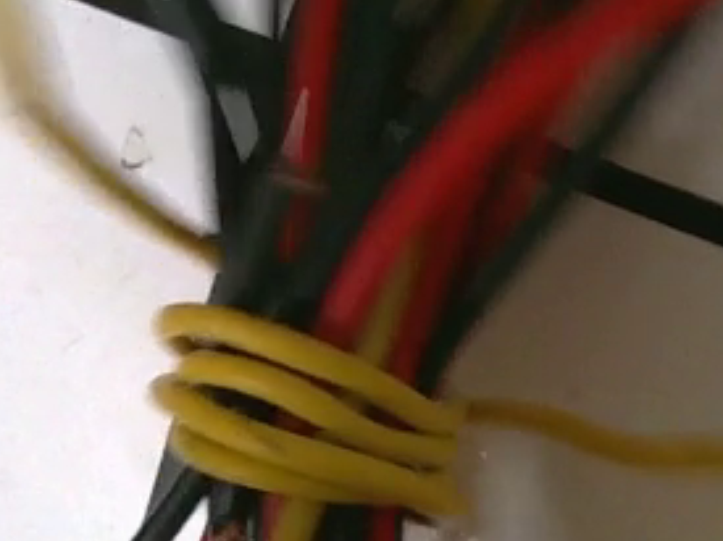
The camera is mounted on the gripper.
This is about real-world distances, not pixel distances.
| straight-line distance the point at x=556, y=48 to the point at x=319, y=376 | 3.5 centimeters. |
| the point at x=319, y=376 z distance from camera | 8.7 centimeters. |
| the point at x=556, y=48 camera range | 9.1 centimeters. |
| the point at x=77, y=132 distance from viewpoint | 13.6 centimeters. |
| the point at x=143, y=156 vs the point at x=435, y=347 closest | The point at x=435, y=347. |
